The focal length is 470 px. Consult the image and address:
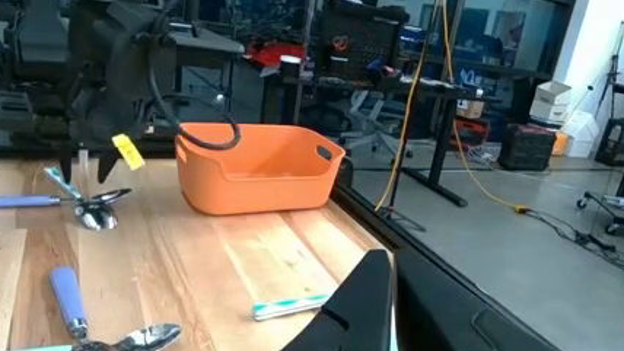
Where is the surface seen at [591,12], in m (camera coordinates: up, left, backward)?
(1.659, -2.833, -4.600)

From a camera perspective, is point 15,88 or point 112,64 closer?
point 112,64

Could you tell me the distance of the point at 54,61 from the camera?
62.8cm

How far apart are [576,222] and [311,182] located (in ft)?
10.98

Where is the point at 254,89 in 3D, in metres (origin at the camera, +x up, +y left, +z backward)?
(0.605, 0.397, -3.392)

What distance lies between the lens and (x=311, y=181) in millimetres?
605

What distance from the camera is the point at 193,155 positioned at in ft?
1.83

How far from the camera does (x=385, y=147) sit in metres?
4.10

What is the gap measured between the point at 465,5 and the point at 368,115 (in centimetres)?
162.0

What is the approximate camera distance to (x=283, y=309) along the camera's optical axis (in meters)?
0.40

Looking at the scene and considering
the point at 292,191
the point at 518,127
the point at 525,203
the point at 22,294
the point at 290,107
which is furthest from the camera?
the point at 518,127

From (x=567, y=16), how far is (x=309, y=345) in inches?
231.18

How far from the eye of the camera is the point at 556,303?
217.2 centimetres

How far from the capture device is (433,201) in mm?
3283

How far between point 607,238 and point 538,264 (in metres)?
0.88

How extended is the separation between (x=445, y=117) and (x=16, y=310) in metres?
3.24

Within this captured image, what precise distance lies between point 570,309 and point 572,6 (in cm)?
390.9

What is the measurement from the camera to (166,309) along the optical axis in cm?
38.9

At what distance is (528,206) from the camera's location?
3.49 metres

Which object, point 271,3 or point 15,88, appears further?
point 271,3

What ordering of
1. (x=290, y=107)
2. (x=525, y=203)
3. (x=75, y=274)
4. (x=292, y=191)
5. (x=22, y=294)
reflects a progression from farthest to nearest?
(x=290, y=107)
(x=525, y=203)
(x=292, y=191)
(x=75, y=274)
(x=22, y=294)

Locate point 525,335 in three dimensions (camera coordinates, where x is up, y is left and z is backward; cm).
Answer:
(-2.3, -3.0, -6.3)

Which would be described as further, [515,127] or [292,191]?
[515,127]
